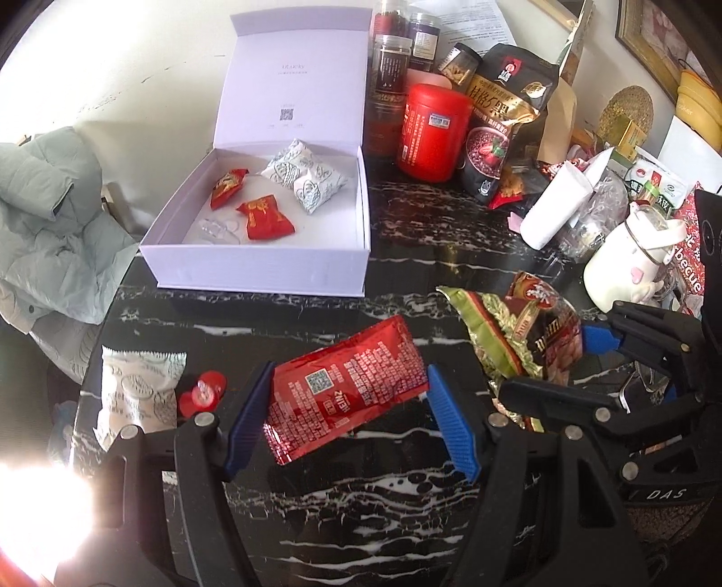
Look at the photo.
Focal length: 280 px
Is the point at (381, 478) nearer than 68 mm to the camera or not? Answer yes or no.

no

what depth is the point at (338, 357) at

113 mm

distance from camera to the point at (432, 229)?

345 mm

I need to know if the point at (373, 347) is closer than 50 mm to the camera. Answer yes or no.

no

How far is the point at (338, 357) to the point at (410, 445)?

125 mm

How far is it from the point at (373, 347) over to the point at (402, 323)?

20 mm

